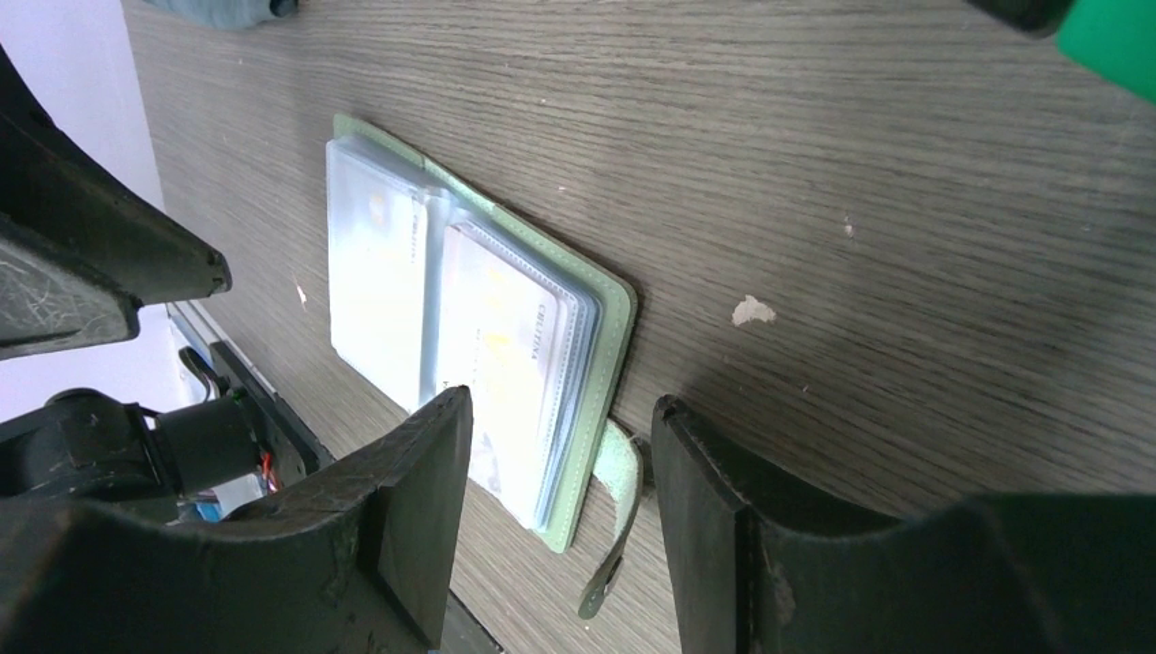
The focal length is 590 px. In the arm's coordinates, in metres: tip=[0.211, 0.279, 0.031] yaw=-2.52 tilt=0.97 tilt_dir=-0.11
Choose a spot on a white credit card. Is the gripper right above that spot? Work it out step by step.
White credit card: at (499, 307)
Spot straight below the gripper: (605, 388)
Error right in the picture ≈ -0.039 m
Error up in the picture ≈ 0.017 m
Picture right, in the arm's axes = (cos(yaw), sin(yaw)) = (cos(-2.52), sin(-2.52)) = (-0.813, -0.582)
Picture up, in the arm's axes = (-sin(yaw), cos(yaw)) = (0.582, -0.813)
Move = error right · picture right + error up · picture up = -0.039 · (-0.813, -0.582) + 0.017 · (0.582, -0.813) = (0.042, 0.009) m
Target = tip + move = (0.211, 0.279) + (0.042, 0.009) = (0.253, 0.288) m
Length of the move = √(0.042² + 0.009²) = 0.043 m
Lined up (within 0.02 m)? 0.043 ≥ 0.02, so no
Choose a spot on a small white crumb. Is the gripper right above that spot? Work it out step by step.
Small white crumb: at (753, 309)
Spot straight below the gripper: (605, 388)
Error right in the picture ≈ 0.038 m
Error up in the picture ≈ 0.028 m
Picture right, in the arm's axes = (cos(yaw), sin(yaw)) = (cos(-2.52), sin(-2.52)) = (-0.813, -0.582)
Picture up, in the arm's axes = (-sin(yaw), cos(yaw)) = (0.582, -0.813)
Move = error right · picture right + error up · picture up = 0.038 · (-0.813, -0.582) + 0.028 · (0.582, -0.813) = (-0.015, -0.045) m
Target = tip + move = (0.211, 0.279) + (-0.015, -0.045) = (0.196, 0.234) m
Length of the move = √((-0.015)² + (-0.045)²) = 0.047 m
Lined up (within 0.02 m)? 0.047 ≥ 0.02, so no
